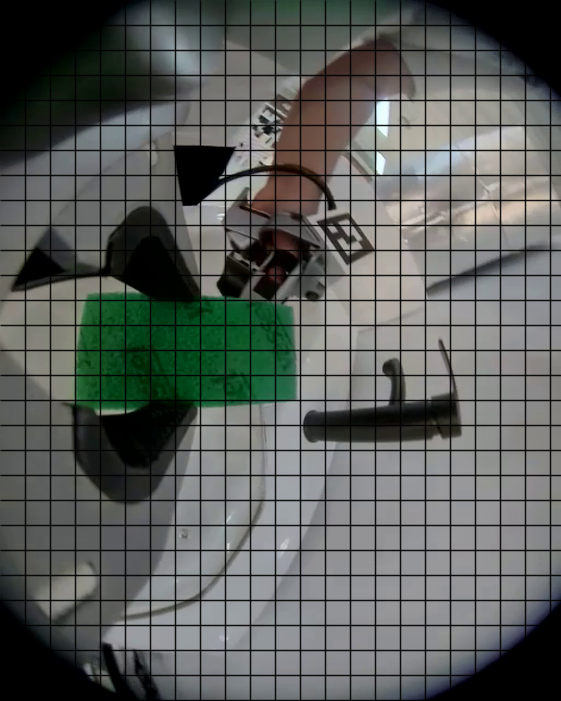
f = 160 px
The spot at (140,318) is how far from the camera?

It's about 8.9 cm away.

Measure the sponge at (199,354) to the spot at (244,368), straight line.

The distance is about 3.1 cm.

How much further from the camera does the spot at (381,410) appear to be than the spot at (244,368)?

About 4.0 cm further away.

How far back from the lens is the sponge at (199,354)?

About 10.1 cm from the camera.

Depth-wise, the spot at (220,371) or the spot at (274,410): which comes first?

The nearer one is the spot at (220,371).

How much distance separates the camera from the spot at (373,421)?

The depth is 14.9 cm.

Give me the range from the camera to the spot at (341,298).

About 46.3 cm.

